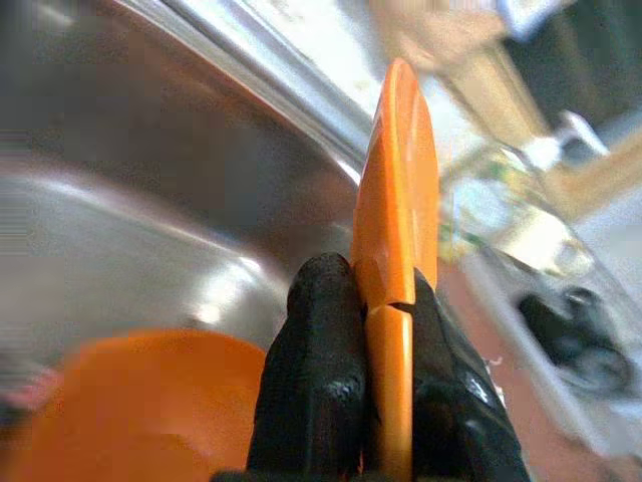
depth check: point (223, 88) beyond point (293, 317)? Answer yes or no.
yes
Tell me the distance from the viewpoint to point (520, 198). [inches]
15.7 in
Compute the depth of point (341, 338) in camera coordinates. [inches]
2.5 in
1.9 in — is point (417, 354) closer than that to the camera? Answer yes or no.
no
So how far away from us is point (532, 360) in this picture (inches)?
16.1 in
Guess how far point (294, 79) is from the lens. [inches]
14.1 in
